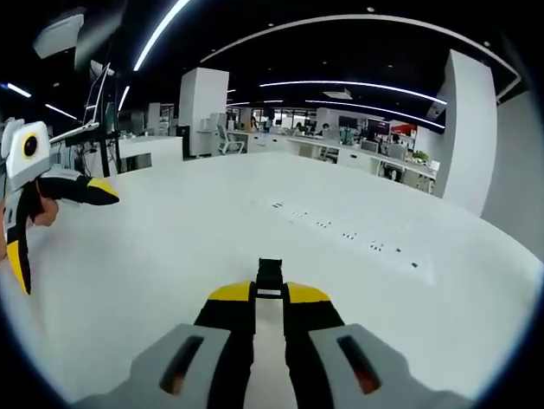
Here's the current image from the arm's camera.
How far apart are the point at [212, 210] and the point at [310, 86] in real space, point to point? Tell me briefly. Estimated: 5.31 m.
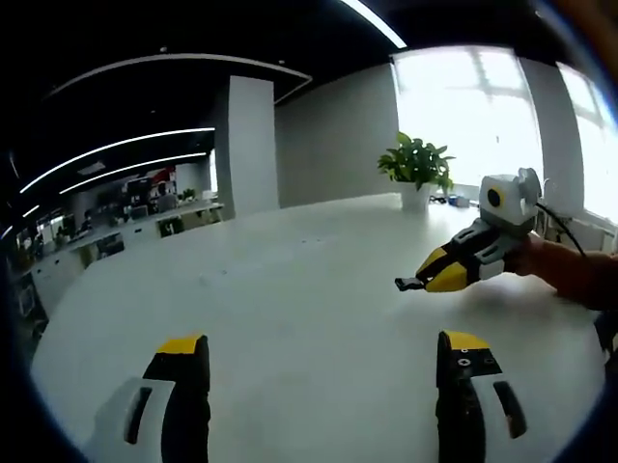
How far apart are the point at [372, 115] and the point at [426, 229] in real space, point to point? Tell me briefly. Estimated: 2.34 m.
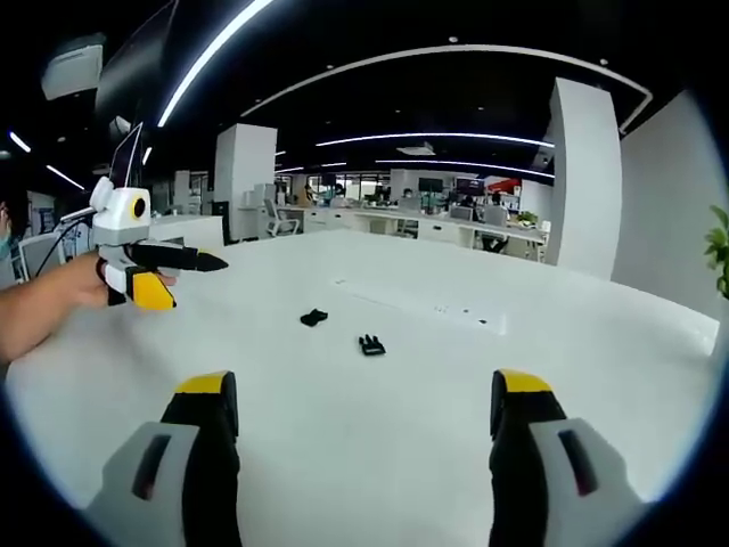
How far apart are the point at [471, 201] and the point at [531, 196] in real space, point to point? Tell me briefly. Estimated: 1.91 m.
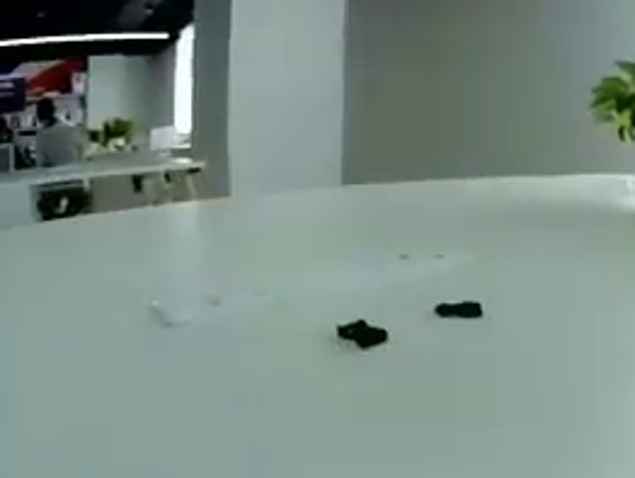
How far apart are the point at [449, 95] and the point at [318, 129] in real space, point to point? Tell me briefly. Estimated: 0.87 m.
